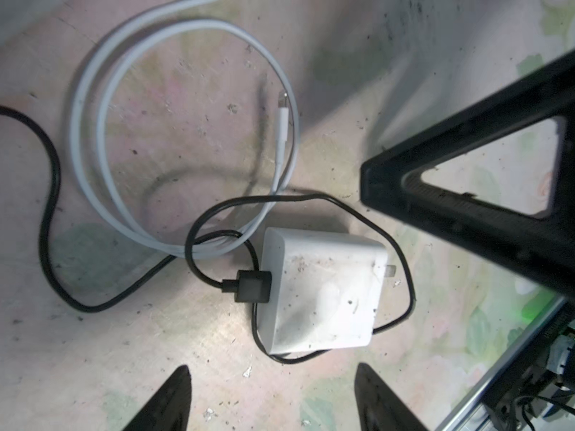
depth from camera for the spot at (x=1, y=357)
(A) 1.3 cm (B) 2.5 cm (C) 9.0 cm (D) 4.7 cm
(C)
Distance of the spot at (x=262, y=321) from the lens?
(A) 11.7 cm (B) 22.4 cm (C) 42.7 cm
(A)
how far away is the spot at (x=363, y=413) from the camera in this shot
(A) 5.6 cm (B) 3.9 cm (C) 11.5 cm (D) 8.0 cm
(D)
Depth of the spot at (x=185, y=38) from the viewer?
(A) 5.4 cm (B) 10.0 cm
(B)
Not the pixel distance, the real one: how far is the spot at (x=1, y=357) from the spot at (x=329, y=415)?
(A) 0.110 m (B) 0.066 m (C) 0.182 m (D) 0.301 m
(C)
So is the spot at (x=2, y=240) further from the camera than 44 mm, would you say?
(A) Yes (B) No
(A)
